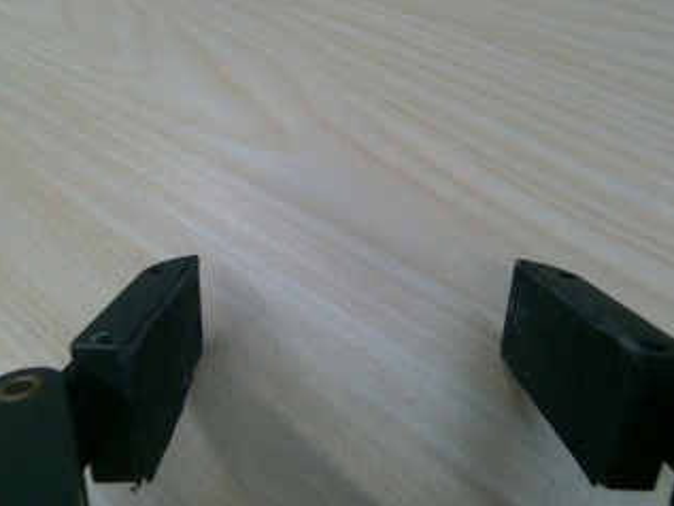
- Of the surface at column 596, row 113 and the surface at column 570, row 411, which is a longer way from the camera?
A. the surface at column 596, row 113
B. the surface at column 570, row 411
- A
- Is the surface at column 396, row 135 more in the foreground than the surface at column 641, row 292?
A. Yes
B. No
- B
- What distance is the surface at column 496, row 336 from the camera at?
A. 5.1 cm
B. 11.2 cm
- B
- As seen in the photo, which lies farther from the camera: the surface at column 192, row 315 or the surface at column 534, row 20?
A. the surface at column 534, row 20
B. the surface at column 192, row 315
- A
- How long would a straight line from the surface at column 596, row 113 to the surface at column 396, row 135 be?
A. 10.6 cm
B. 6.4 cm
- B
